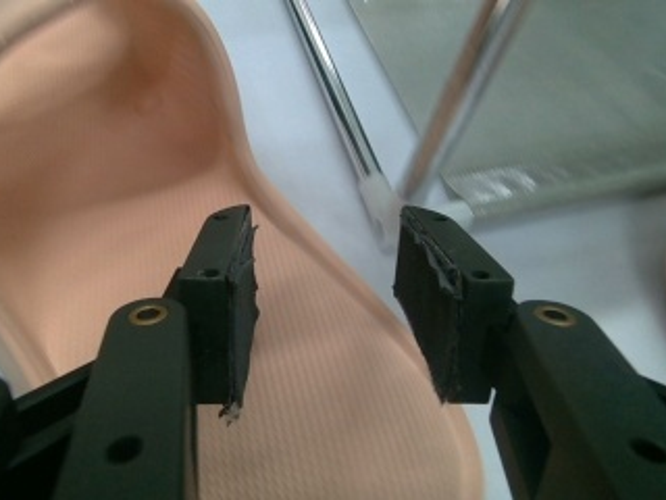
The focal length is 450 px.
> How far off is the spot at (458,115) from whoever took this picture?
About 11.7 centimeters from the camera.
> Compute the depth of the spot at (311,346) in camera coordinates.
Somewhere near 11.5 centimeters.
> How far off is the spot at (311,346) from the spot at (306,38)?
Roughly 16.6 centimeters.
> Can you tell me which is farther away, the spot at (356,253) or the spot at (408,461)?
I think the spot at (356,253).
> At what distance from the camera does the spot at (123,176) appear?
Roughly 14.9 centimeters from the viewpoint.
> What's the distance from my viewpoint to the spot at (306,38)?
It's roughly 22.1 centimeters from the lens.
> Quick check: how far is the spot at (408,461) from the spot at (123,176)?
They're about 12.3 centimeters apart.
